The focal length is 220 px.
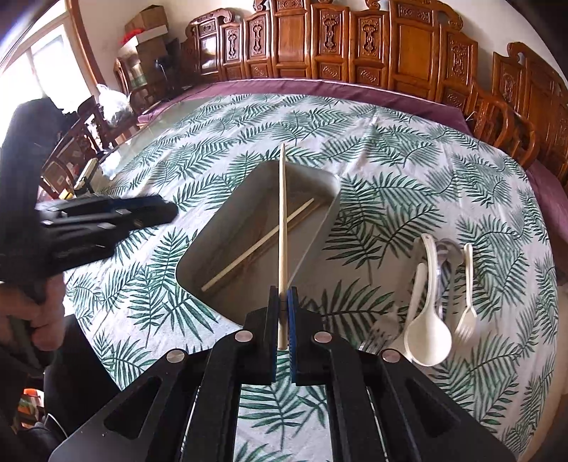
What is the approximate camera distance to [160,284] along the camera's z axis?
0.270m

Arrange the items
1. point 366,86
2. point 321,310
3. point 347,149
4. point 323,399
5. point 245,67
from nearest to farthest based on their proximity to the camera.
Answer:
point 323,399, point 321,310, point 347,149, point 366,86, point 245,67

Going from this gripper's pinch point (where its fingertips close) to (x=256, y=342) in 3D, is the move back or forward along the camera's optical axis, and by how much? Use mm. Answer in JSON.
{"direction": "back", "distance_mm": 50}

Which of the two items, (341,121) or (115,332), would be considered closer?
(115,332)

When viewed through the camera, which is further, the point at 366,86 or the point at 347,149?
the point at 366,86

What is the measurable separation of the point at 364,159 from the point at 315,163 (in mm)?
91

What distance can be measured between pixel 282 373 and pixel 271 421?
0.184ft

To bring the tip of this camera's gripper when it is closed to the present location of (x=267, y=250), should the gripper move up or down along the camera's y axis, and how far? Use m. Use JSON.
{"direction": "up", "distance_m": 0.023}

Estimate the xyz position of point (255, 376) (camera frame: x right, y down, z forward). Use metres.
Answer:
(-0.010, 0.048, 0.066)

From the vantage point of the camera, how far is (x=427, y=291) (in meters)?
0.214

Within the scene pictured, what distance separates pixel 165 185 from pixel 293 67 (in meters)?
1.154

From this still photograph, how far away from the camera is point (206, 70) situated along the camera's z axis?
1268 mm

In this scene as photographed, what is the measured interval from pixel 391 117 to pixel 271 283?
1.642 ft

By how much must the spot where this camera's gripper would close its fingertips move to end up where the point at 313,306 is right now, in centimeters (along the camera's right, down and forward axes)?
(3.3, 3.6, 10.0)

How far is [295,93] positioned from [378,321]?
3.329 feet

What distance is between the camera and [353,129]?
0.417m

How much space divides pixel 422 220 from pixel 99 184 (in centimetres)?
82.3

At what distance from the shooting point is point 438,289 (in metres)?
0.196

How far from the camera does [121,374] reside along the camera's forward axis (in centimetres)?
19.5

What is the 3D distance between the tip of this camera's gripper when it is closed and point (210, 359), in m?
0.069

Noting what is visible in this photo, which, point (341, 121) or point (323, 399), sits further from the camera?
point (341, 121)

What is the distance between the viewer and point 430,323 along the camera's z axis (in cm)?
18.6

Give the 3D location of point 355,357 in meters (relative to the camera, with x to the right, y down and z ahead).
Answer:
(0.026, 0.042, 0.067)

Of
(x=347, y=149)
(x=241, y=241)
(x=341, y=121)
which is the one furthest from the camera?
(x=341, y=121)

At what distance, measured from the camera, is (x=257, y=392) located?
183mm

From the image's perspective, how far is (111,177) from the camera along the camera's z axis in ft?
1.620

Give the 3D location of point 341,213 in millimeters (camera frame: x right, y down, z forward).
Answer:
(81, -37, 295)
